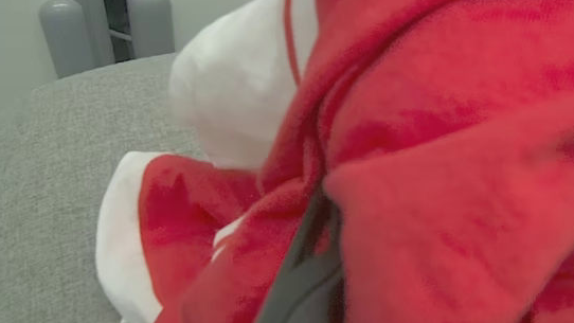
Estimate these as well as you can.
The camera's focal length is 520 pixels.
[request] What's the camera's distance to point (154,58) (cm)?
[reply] Close to 31.1 centimeters.
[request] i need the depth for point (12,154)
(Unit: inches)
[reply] 9.8 inches from the camera.
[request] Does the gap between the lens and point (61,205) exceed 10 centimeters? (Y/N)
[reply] Y.
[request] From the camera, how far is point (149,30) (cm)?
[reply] Point (149,30) sits about 55.5 centimeters away.
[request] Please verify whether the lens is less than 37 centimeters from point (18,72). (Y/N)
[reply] N.
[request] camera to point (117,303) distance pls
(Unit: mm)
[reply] 184 millimeters, roughly.
